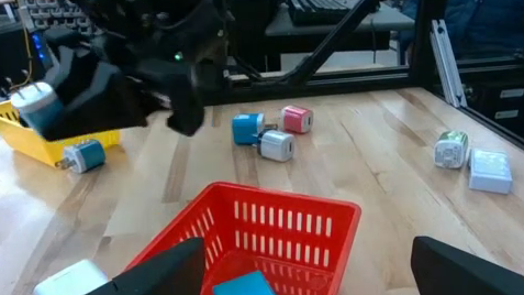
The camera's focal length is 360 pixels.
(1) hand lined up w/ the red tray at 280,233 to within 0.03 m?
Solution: no
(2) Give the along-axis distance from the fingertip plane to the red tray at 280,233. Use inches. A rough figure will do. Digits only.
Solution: 5
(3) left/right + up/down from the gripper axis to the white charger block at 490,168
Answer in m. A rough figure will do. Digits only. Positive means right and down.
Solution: 0.20, 0.05
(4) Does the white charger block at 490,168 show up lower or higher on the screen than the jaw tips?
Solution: higher
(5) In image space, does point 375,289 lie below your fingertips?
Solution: yes
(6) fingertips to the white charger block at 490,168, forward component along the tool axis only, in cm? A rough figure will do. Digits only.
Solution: 23
